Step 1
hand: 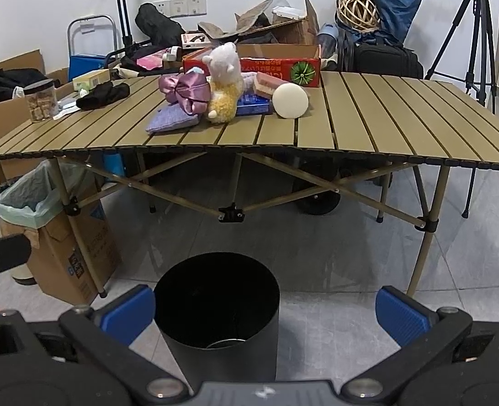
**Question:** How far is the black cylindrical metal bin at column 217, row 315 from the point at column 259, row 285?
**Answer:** 6.1 inches

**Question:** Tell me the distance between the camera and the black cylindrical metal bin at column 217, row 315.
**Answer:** 27.9 inches

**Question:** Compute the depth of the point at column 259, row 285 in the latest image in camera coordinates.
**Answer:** 24.4 inches

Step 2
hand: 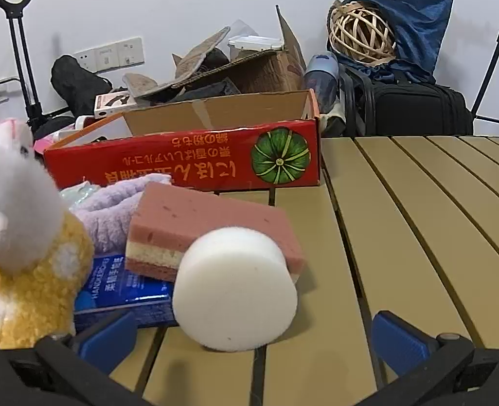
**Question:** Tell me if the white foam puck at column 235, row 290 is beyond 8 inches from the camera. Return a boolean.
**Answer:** false

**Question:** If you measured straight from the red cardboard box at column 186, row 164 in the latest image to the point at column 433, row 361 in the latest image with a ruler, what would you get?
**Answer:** 13.1 inches

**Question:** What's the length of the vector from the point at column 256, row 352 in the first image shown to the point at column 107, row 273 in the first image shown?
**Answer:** 24.7 inches

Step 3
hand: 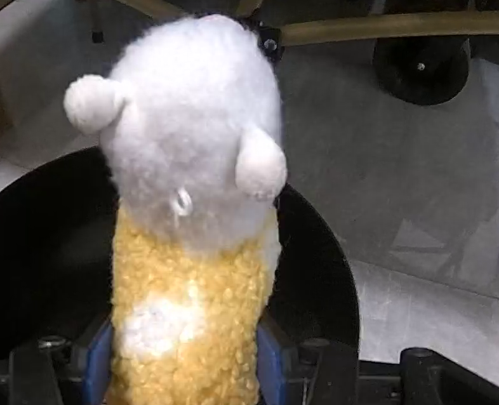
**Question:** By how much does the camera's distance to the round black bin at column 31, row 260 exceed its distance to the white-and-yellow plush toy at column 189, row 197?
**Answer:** 6.9 inches

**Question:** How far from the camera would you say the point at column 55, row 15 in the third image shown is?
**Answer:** 36.3 inches

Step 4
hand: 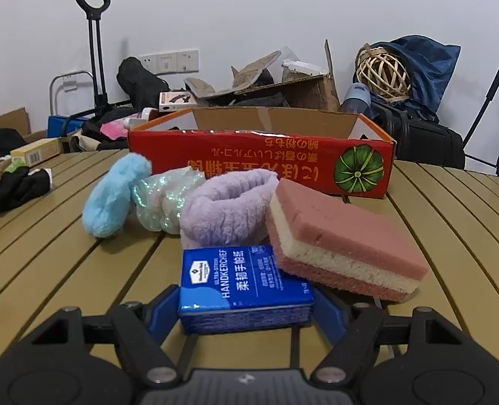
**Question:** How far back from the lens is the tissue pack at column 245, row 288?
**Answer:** 5.4 inches

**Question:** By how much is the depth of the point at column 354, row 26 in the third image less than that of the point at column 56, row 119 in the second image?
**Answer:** 23.3 inches

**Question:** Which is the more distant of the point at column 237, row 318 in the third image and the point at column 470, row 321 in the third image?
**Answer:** the point at column 470, row 321 in the third image

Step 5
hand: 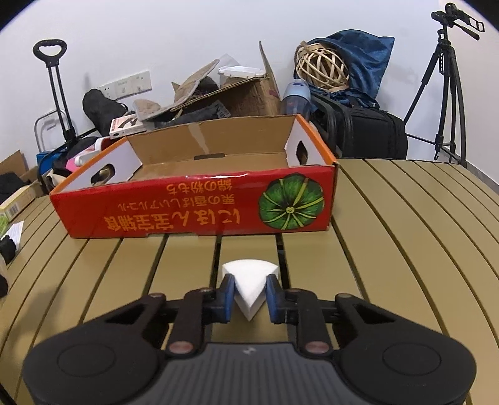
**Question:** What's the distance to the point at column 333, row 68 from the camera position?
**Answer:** 23.6 inches

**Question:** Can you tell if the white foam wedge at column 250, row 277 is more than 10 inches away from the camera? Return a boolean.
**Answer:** false

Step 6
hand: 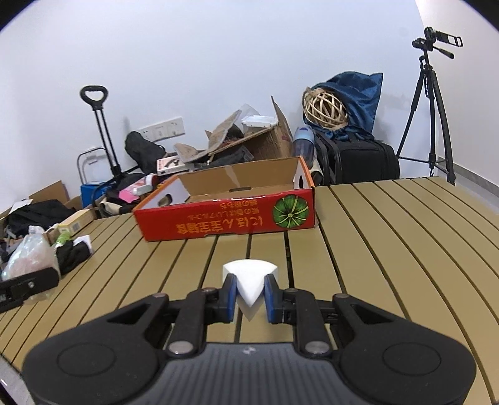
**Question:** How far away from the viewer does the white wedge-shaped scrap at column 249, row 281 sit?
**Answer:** 5.5 inches

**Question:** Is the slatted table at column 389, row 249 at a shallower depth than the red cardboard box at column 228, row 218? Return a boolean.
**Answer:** true

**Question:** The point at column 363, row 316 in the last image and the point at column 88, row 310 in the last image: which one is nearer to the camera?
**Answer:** the point at column 363, row 316 in the last image

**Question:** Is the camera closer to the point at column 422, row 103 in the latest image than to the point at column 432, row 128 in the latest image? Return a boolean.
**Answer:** false

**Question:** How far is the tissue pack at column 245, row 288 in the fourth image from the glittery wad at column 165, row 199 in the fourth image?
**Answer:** 4.7 inches

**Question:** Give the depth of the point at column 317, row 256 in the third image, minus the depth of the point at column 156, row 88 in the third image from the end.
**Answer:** -27.3 inches

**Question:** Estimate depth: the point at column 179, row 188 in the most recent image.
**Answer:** 23.1 inches

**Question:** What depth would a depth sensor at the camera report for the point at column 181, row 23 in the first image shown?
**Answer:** 55.5 inches

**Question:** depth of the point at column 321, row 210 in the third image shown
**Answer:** 24.2 inches

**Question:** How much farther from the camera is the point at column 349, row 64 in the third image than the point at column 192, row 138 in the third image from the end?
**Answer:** 19.8 inches

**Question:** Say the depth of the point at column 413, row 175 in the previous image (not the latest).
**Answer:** 12.5 inches

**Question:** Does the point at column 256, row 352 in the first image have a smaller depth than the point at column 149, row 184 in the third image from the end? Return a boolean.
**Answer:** false

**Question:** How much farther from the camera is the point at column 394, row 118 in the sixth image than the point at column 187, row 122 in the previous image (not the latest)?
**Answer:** 20.9 inches

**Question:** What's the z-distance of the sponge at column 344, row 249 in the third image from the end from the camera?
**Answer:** 5.6 inches

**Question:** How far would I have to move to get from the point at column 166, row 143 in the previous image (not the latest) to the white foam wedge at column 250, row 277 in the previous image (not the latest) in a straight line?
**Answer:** 13.9 inches

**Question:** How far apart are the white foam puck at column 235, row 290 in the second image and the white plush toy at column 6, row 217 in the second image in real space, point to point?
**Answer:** 4.2 inches

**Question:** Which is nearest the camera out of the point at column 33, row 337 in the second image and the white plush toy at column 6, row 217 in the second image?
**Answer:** the white plush toy at column 6, row 217 in the second image

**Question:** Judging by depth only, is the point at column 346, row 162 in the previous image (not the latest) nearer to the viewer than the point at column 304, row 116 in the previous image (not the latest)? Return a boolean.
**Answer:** true

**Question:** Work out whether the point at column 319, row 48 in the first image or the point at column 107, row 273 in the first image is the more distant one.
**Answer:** the point at column 107, row 273 in the first image

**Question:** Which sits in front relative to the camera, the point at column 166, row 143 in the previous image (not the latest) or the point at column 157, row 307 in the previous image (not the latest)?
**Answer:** the point at column 157, row 307 in the previous image (not the latest)

